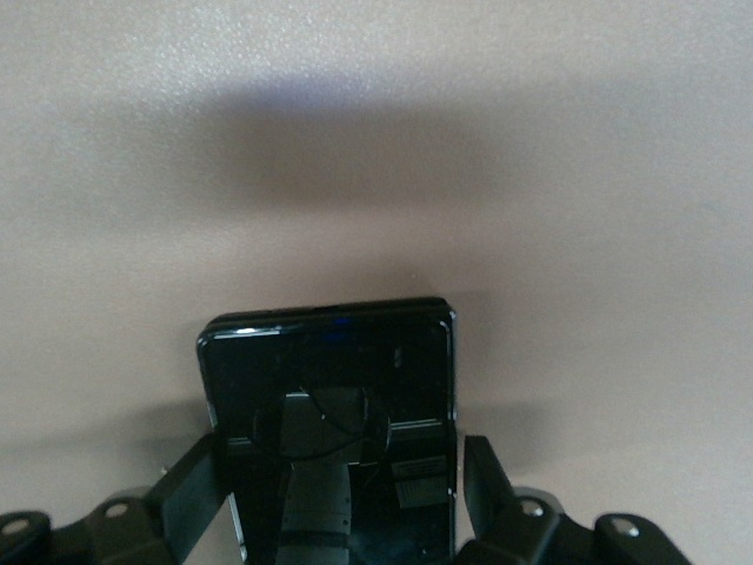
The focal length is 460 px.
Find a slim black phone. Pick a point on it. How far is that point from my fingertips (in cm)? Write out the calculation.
Where the fingertips would meet: pixel (349, 450), depth ≈ 16.4 cm
Slim black phone: pixel (331, 399), depth ≈ 13.5 cm
Ahead = object depth - fingertip depth = 13.5 - 16.4 = -2.9 cm
Right of the fingertips ≈ -0.3 cm
Down from the fingertips ≈ -2.6 cm
Straight-line distance = √(ahead² + right² + down²) = √((-2.9)² + (-0.3)² + (-2.6)²) = 3.9 cm
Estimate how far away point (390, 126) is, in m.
0.12
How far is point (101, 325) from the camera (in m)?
0.13
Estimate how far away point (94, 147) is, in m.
0.11
